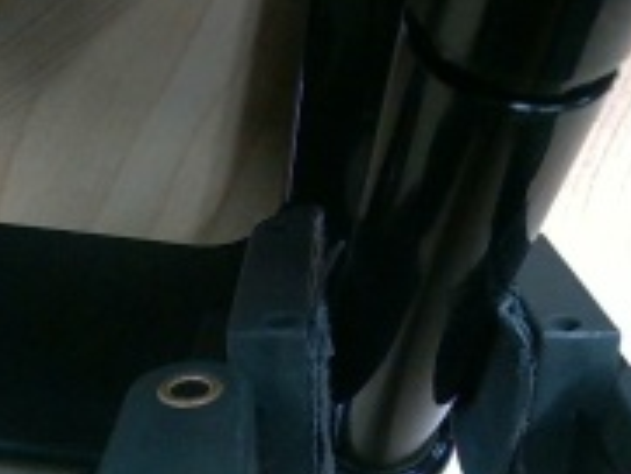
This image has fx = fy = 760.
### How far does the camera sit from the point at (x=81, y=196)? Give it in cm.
14.1

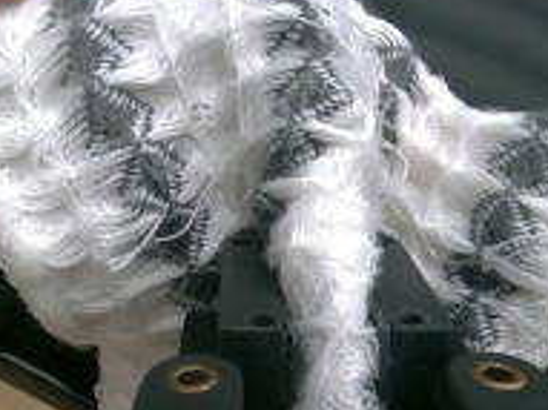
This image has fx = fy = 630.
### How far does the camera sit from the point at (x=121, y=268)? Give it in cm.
9.3

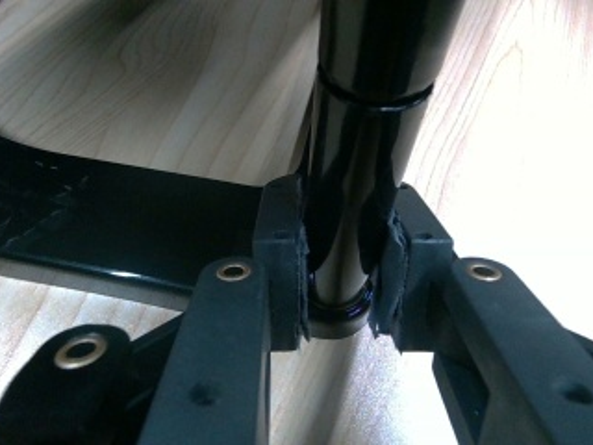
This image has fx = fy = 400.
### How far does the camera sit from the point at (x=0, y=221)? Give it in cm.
10.6

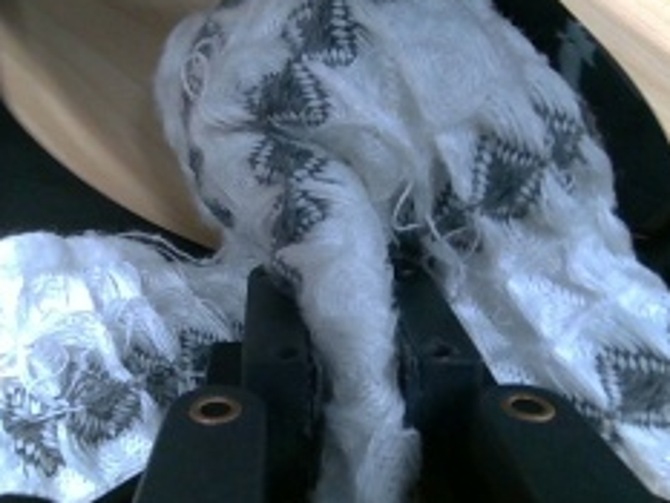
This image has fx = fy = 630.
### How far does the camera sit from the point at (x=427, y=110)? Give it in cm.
9.7

